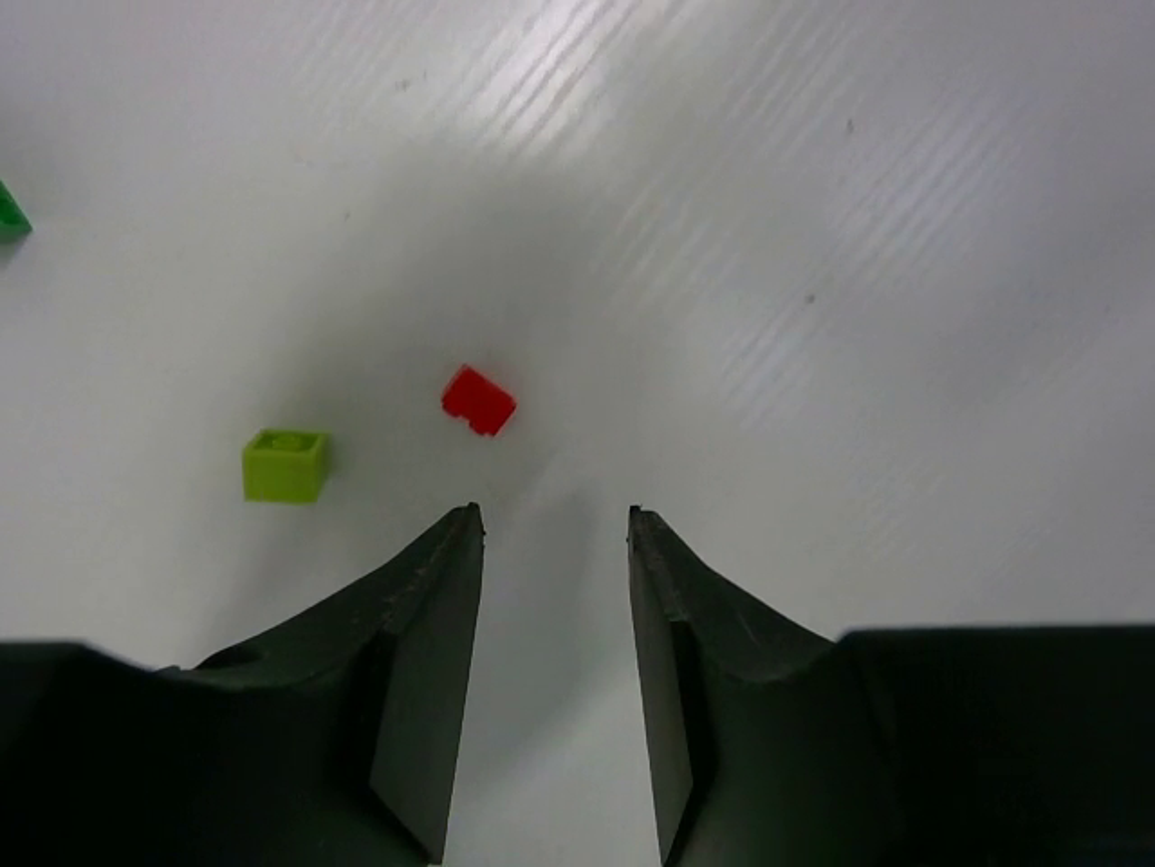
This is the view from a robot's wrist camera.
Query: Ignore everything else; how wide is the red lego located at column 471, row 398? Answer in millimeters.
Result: 11 mm
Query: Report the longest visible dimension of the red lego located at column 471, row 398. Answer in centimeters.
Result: 1.6 cm
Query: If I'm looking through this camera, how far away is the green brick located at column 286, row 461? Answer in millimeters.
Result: 161 mm
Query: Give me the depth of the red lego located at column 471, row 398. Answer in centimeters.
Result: 17.1 cm
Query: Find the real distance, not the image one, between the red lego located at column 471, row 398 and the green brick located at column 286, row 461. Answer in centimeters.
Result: 4.5 cm
